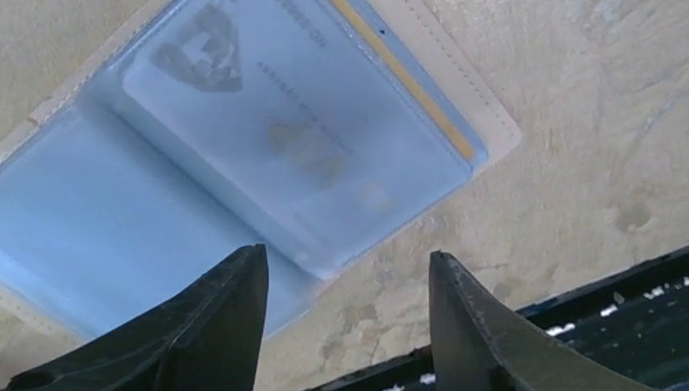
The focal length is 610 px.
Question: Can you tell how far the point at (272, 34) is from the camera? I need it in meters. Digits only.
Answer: 0.161

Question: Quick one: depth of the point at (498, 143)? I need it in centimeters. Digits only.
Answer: 18.5

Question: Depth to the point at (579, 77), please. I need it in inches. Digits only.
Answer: 7.3

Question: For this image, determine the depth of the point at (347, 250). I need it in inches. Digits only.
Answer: 7.8

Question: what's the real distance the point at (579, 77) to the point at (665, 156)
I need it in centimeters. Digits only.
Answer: 4.9

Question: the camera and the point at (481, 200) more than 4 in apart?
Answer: yep

